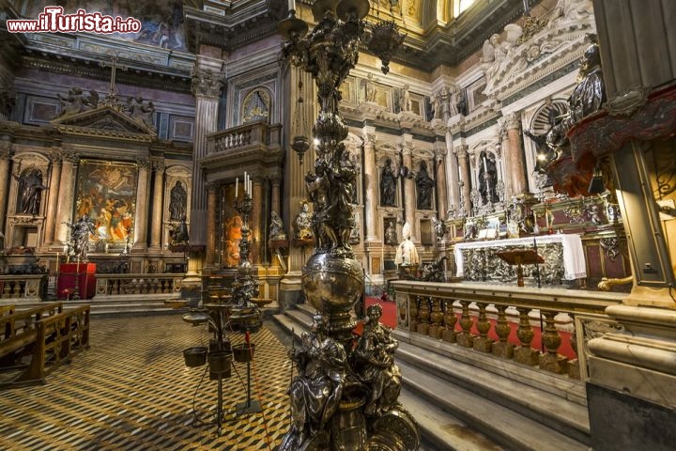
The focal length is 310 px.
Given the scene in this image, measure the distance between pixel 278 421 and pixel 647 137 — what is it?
328 centimetres

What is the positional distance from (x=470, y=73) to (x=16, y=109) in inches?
772

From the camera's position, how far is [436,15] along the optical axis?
13.6 metres

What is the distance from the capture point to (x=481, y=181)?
1246cm

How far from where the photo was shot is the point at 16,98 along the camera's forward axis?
43.4 feet

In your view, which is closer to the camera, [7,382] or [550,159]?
[550,159]

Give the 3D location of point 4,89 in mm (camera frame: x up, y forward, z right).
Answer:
(5539, 12555, -13628)

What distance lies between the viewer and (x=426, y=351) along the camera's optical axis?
3365 mm

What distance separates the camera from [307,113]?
9.50 meters

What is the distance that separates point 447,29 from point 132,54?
49.3 feet

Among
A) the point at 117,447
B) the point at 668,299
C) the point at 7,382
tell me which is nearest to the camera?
the point at 668,299

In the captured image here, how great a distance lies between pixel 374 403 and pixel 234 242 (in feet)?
30.5

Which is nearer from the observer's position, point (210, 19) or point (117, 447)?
point (117, 447)

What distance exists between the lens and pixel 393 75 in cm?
1336

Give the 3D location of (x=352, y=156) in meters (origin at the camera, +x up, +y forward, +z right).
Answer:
(2.74, 12.23, 0.58)

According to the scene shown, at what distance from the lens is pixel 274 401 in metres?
3.08

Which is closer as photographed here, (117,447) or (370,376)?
(370,376)

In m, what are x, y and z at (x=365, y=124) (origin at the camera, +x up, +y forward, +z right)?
(4.10, 12.50, 1.13)

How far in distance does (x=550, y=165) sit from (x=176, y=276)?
36.4 feet

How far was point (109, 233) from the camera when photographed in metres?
13.6

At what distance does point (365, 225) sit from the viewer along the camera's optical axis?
39.5ft

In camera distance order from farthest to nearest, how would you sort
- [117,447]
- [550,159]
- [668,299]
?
[550,159], [117,447], [668,299]

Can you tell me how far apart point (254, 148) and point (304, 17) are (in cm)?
517
